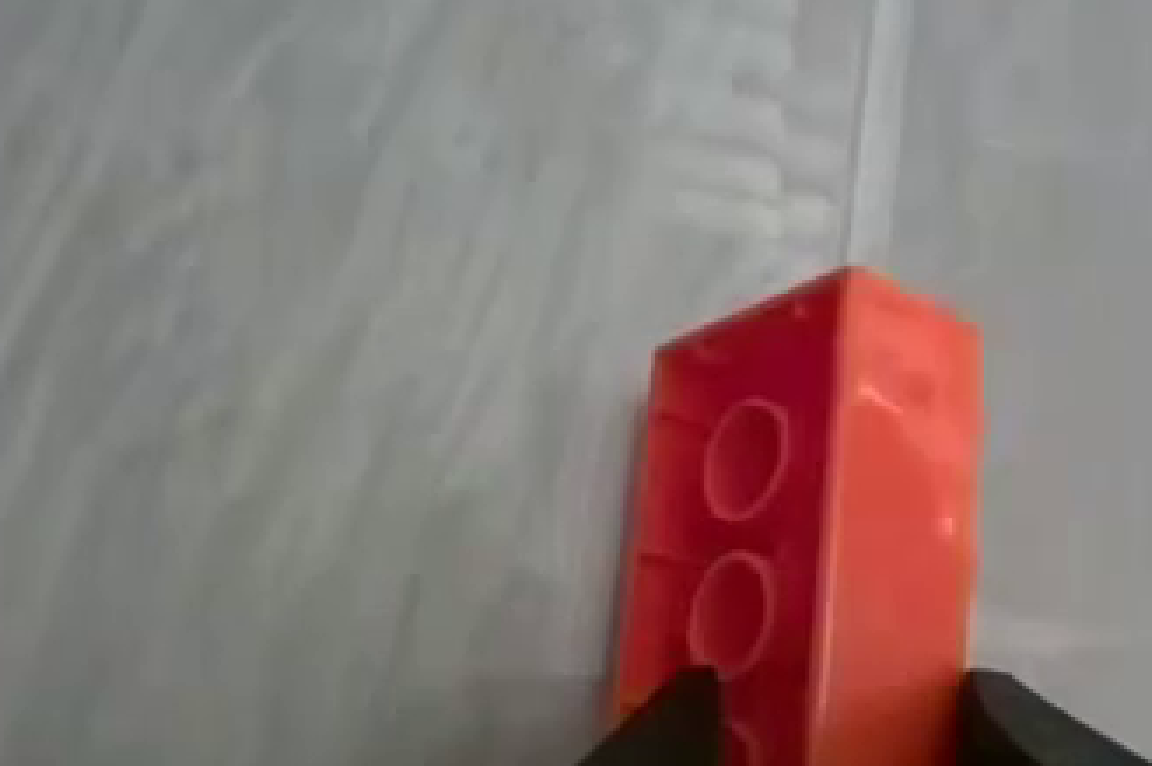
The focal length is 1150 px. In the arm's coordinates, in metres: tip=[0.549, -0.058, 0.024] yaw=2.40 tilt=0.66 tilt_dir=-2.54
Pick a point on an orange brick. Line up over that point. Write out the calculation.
Orange brick: at (800, 676)
Spot straight below the gripper: (835, 731)
Gap right in the image ≈ -0.007 m
Gap up in the image ≈ 0.003 m
Image right, in the arm's axes = (cos(yaw), sin(yaw)) = (cos(2.40), sin(2.40)) = (-0.737, 0.675)
Image up, in the arm's axes = (-sin(yaw), cos(yaw)) = (-0.675, -0.737)
Move = gap right × image right + gap up × image up = -0.007 × (-0.737, 0.675) + 0.003 × (-0.675, -0.737) = (0.003, -0.007) m
New position = tip + move = (0.549, -0.058) + (0.003, -0.007) = (0.552, -0.065) m
Length of the move = √(0.003² + (-0.007)²) = 0.008 m
Lined up already (within 0.02 m)? 0.008 < 0.02, so yes
